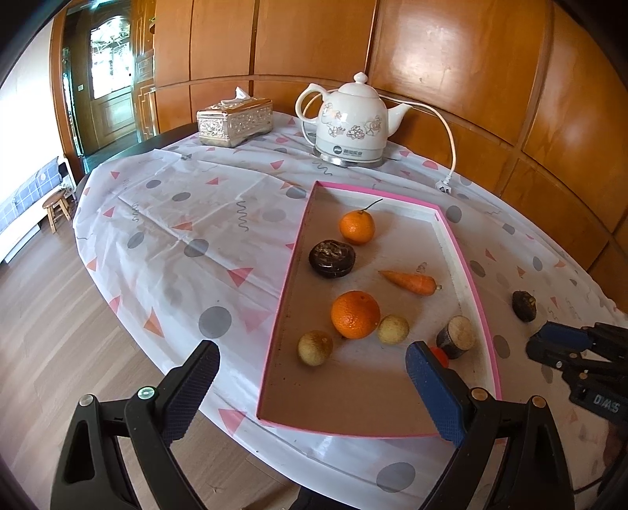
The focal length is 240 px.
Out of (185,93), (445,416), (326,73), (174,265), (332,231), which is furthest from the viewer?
(185,93)

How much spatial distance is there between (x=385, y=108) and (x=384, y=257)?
1.089 feet

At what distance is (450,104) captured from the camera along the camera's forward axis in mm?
367

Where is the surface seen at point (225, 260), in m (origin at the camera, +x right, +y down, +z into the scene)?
(-0.091, -0.013, 0.243)

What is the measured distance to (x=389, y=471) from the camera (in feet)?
0.426

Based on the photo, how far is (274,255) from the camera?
0.837 feet

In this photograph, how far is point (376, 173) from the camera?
407mm

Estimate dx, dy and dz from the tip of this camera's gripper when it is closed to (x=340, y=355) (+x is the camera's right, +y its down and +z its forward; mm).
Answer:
(23, 31, 54)

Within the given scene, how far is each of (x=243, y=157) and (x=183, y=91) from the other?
764mm

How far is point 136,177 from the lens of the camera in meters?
0.378

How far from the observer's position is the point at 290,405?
0.505 feet

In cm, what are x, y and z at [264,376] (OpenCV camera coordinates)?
(-3.0, 6.5, 14.2)

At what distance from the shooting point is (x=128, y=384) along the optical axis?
0.564 metres

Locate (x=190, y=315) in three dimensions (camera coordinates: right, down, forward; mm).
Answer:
(-112, 39, 199)

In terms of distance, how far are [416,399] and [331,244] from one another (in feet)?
0.537

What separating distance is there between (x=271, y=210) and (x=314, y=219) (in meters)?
0.063

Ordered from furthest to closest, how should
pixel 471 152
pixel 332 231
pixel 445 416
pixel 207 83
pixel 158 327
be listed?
1. pixel 207 83
2. pixel 471 152
3. pixel 332 231
4. pixel 158 327
5. pixel 445 416

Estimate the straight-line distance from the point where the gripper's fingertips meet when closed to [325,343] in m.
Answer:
0.042

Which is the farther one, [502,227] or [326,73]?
[326,73]

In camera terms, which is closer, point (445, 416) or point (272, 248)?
point (445, 416)

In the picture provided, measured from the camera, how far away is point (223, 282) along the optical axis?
0.734ft

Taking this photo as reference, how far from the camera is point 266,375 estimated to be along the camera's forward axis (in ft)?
0.472

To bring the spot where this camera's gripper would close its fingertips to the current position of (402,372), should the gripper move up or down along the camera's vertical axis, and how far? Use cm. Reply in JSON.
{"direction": "down", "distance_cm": 4.7}

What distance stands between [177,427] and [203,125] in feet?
2.006

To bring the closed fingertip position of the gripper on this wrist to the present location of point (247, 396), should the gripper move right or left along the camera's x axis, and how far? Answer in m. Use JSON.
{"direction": "left", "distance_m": 0.051}

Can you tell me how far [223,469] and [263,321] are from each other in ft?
1.951

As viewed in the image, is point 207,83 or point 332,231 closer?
point 332,231
